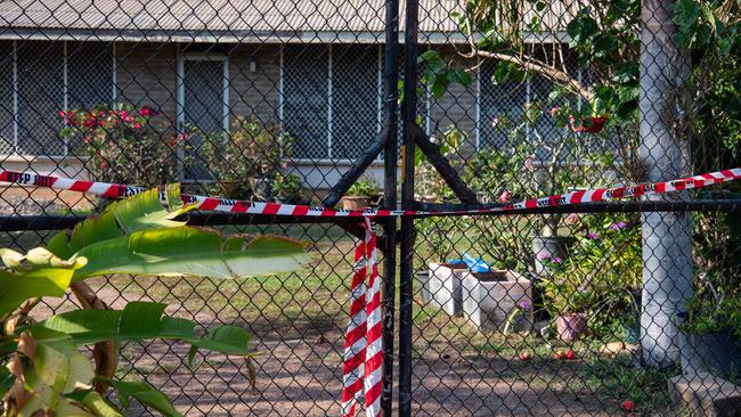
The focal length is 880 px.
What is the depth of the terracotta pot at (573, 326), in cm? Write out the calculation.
Endpoints: (555, 326), (586, 326)
Actual span ≈ 21.8 cm
Span in the image = 586 - 555 = 31 px
Distance from the camera = focal length · actual span / span in the image = 880 · 21.8 / 31 = 618.8 cm
